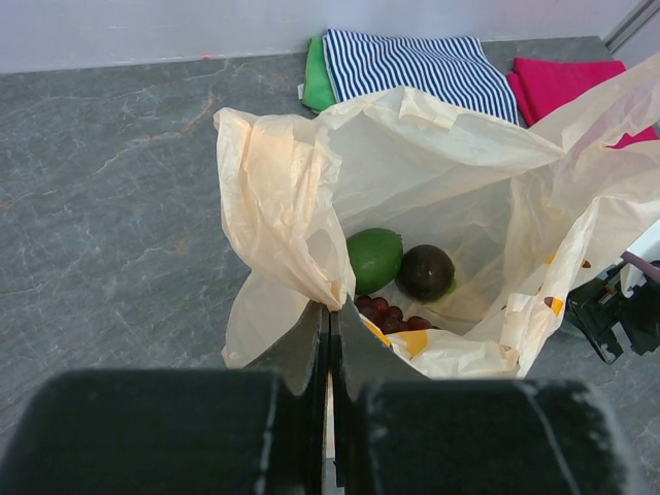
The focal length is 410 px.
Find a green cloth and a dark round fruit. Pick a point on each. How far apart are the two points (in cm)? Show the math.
Green cloth: at (318, 84), depth ≈ 54.9 cm
Dark round fruit: at (428, 272), depth ≈ 43.5 cm
Difference in the image plane ≈ 27.9 cm
Depth difference = 54.9 - 43.5 = 11.4 cm
Total distance = √(difference in the image plane² + depth difference²) = √(27.9² + 11.4²) = 30.1 cm
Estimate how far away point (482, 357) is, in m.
0.236
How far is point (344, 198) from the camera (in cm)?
32.3
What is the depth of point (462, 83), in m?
0.604
